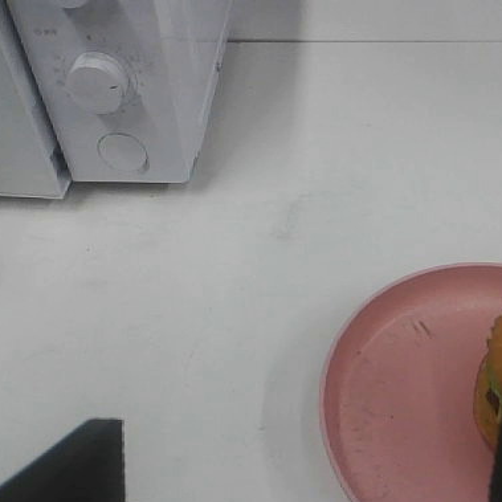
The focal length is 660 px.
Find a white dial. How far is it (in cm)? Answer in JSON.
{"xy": [98, 78], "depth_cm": 43.5}
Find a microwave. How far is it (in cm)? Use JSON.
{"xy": [19, 98], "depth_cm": 46.7}
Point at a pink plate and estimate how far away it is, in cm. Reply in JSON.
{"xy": [409, 456], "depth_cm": 37.7}
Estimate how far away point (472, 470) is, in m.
0.37
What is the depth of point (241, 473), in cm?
38.0
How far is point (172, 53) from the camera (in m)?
0.46
